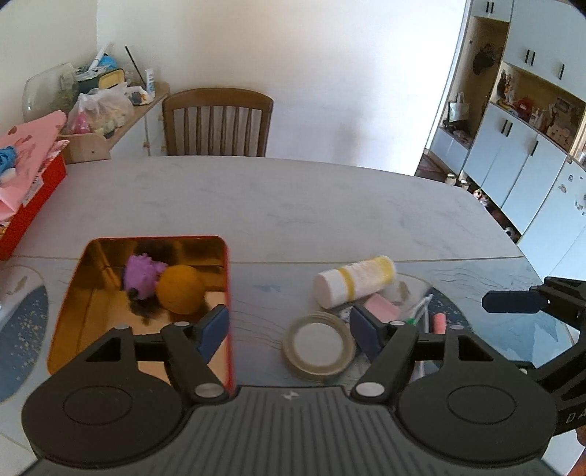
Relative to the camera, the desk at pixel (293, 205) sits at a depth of 0.473 m.
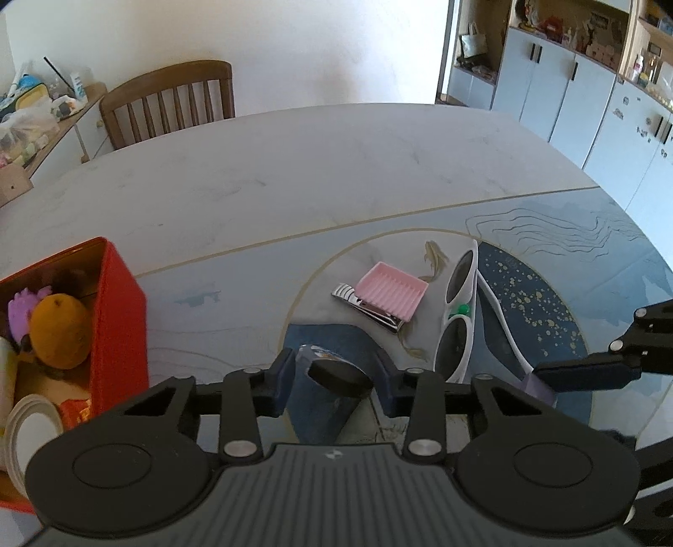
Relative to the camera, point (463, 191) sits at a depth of 0.319 m.
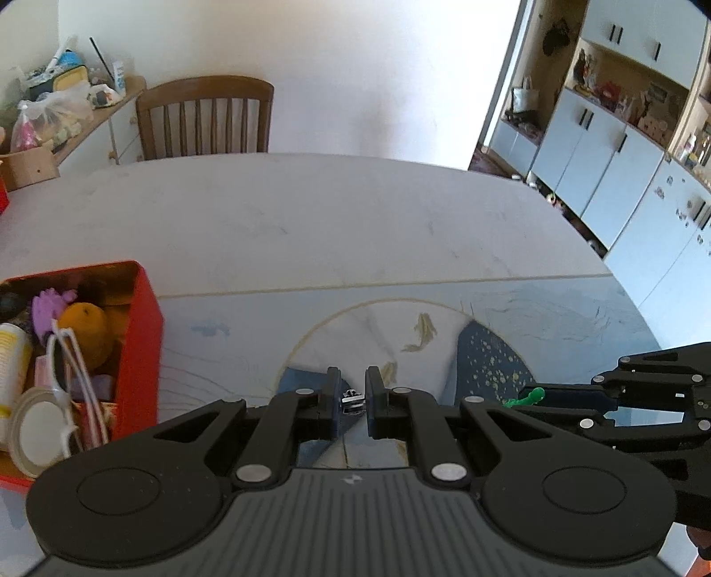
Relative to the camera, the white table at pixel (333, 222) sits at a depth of 0.395 m.
